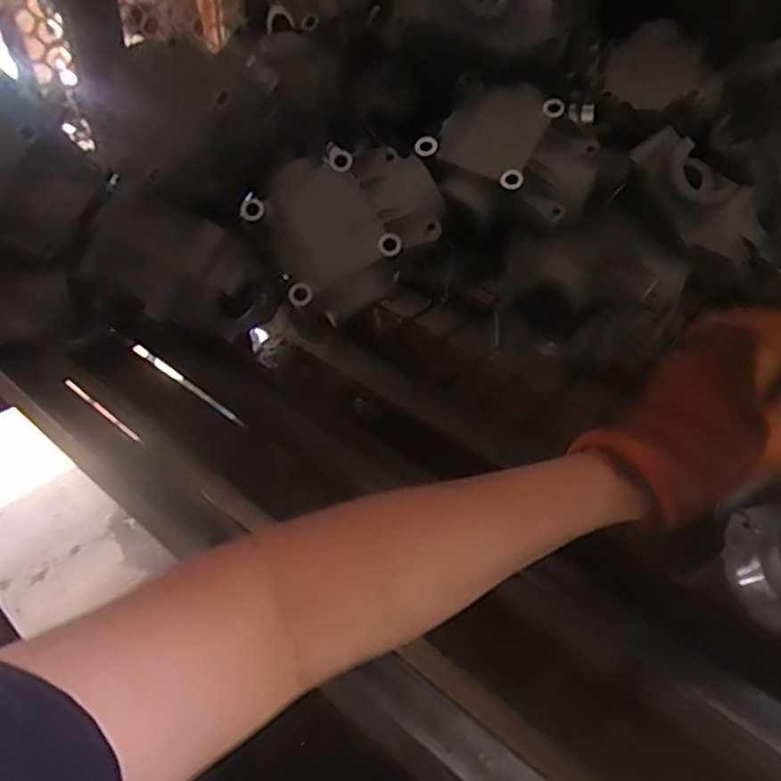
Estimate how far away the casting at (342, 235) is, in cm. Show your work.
Edge pixels: (276, 263), (432, 176)
Real span ≈ 14.8 cm
Apparent span = √((432 − 276)² + (263 − 176)²) = 179 px
Focal length ≈ 700 px
Distance = focal length × real span / apparent span = 700 × 14.8 / 179 = 57.9 cm
